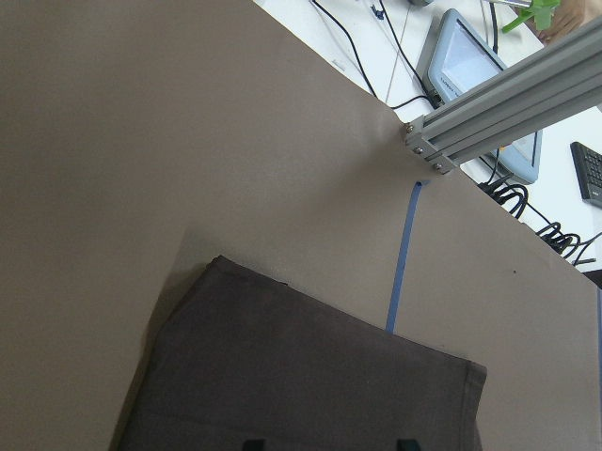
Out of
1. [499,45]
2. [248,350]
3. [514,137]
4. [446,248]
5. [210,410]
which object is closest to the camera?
[210,410]

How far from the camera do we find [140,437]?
26.1 cm

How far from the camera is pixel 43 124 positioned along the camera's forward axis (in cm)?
27.7

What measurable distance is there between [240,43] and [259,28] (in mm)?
31

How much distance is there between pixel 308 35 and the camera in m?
0.60

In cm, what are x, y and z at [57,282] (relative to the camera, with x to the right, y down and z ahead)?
(-14.4, 3.2, 25.9)

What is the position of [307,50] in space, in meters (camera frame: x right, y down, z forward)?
(0.006, -0.177, 0.434)

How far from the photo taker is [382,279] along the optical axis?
410 millimetres

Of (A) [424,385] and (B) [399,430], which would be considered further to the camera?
(A) [424,385]

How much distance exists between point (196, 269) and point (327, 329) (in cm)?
12.1

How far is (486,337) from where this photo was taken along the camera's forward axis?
1.568 feet

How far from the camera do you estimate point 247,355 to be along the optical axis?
0.31 m

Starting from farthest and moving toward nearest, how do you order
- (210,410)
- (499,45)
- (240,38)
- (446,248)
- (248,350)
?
(499,45)
(446,248)
(240,38)
(248,350)
(210,410)

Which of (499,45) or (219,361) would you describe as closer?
(219,361)

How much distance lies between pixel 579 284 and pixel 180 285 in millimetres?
593

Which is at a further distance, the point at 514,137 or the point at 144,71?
the point at 514,137

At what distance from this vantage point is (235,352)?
309 mm

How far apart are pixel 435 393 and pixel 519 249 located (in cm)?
25.5

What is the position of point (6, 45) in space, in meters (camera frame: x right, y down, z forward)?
(-0.188, -0.116, 0.276)

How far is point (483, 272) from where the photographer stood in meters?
0.51

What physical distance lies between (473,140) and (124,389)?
0.38m

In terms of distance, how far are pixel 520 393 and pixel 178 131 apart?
45.3 centimetres

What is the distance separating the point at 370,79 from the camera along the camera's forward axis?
2.133 feet
